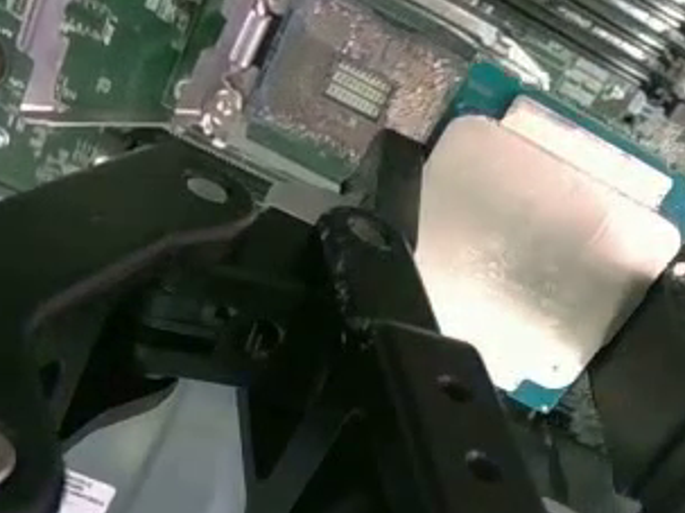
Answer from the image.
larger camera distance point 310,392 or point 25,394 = Point 310,392.
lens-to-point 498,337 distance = 150 mm.
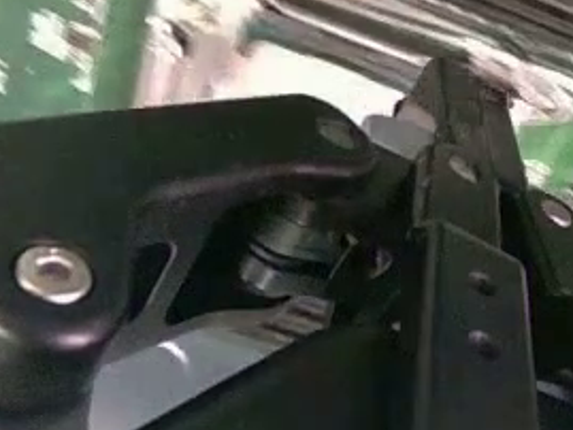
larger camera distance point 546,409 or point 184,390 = Point 184,390.
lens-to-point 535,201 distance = 126 mm.
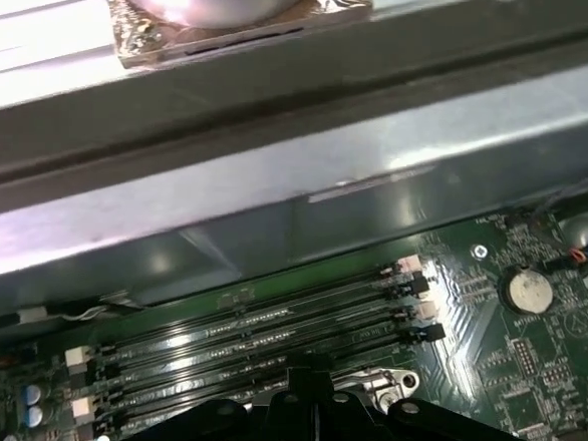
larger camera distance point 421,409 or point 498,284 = Point 498,284.
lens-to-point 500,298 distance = 191 mm.
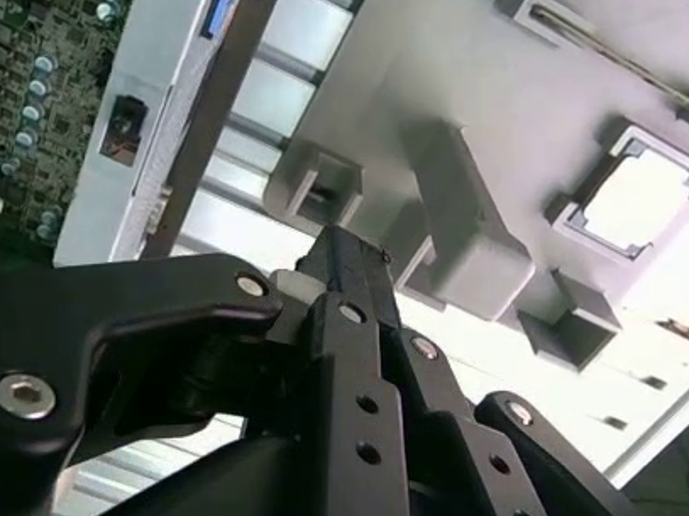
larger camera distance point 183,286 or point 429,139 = Point 429,139.
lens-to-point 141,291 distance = 95 mm.
